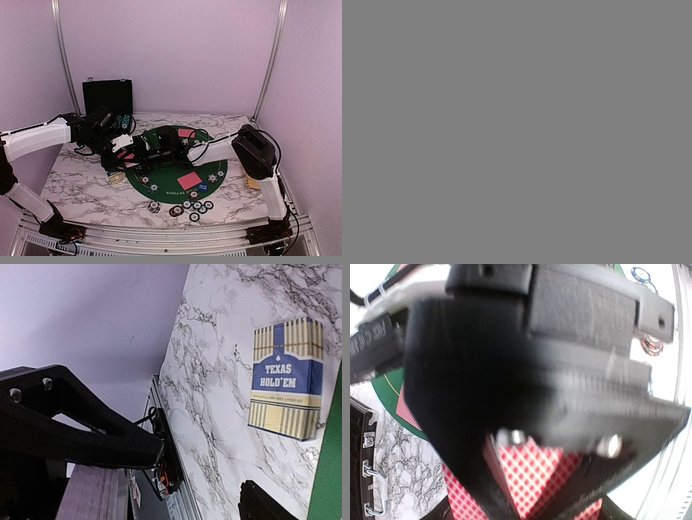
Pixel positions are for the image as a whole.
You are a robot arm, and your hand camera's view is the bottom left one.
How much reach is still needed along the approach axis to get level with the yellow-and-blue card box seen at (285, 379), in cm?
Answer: Roughly 7.3cm.
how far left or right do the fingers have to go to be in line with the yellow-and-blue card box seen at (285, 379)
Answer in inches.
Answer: Something like 3.6in right.
